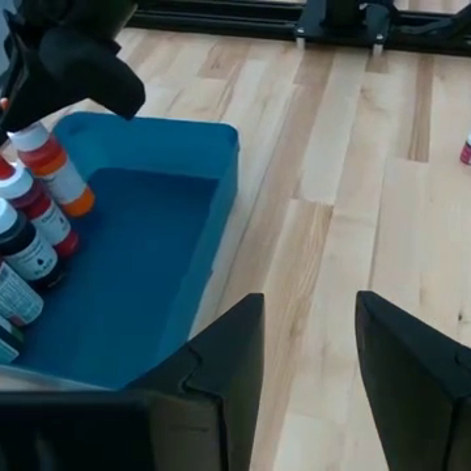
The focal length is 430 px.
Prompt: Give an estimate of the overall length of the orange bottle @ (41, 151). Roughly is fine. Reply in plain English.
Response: My estimate is 4 inches.

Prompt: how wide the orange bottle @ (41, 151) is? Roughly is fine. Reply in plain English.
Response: About 1 inch across.

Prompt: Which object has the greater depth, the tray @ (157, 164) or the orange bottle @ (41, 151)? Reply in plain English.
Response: I think the tray.

